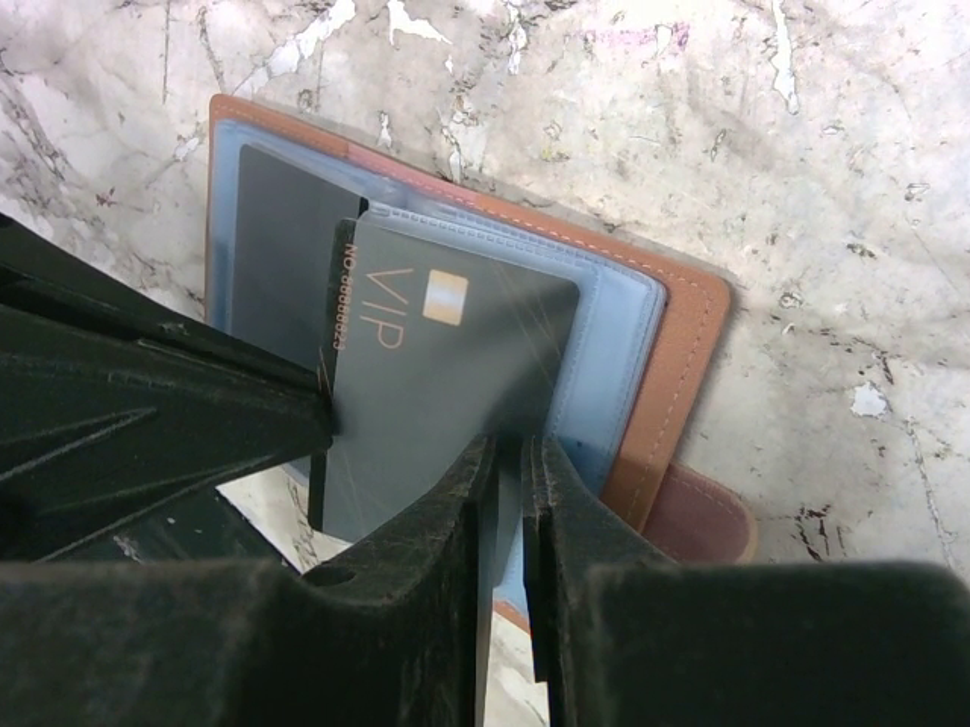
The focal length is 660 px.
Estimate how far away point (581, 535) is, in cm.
8.8
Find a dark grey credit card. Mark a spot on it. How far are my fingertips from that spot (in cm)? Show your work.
Where the fingertips would meet: at (514, 449), depth ~ 14.9 cm
Dark grey credit card: at (452, 321), depth ~ 14.7 cm
Ahead = object depth - fingertip depth = 14.7 - 14.9 = -0.2 cm
Right of the fingertips ~ -1.4 cm
Down from the fingertips ~ -2.9 cm
Straight-line distance = sqrt(ahead**2 + right**2 + down**2) = sqrt((-0.2)**2 + (-1.4)**2 + (-2.9)**2) = 3.2 cm
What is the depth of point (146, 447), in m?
0.140
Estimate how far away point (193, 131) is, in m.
0.204
